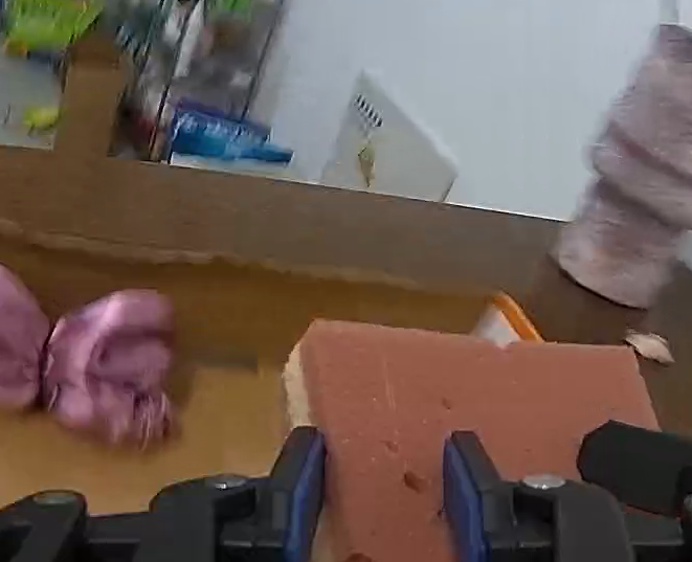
What's the range from the camera to the cardboard box seen at column 225, row 281? I need it in mm. Answer in JSON. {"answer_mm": 392}
Which object has the greater depth, the spot at column 611, row 126 or the spot at column 150, row 21? Answer in JSON. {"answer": "spot at column 150, row 21"}
At what distance from the camera does the spot at column 504, row 4 appear? I need it in mm. Answer in JSON. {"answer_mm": 1206}
Which is nearest the camera out of the spot at column 230, row 183 and the spot at column 93, row 131? Answer in JSON. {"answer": "spot at column 230, row 183"}
how far apart the spot at column 611, row 126 and the cardboard box seen at column 225, row 281
I need it in mm. Answer in JSON. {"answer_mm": 404}
In this picture, how far from the camera is the spot at column 413, row 82? I need it in mm. Answer in JSON. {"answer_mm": 1428}
Camera distance of the spot at column 316, row 396? I need it in mm. Answer in JSON. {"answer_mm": 153}
need distance the spot at column 316, row 396 to the spot at column 413, row 82
I need it in mm. Answer in JSON. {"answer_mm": 1341}
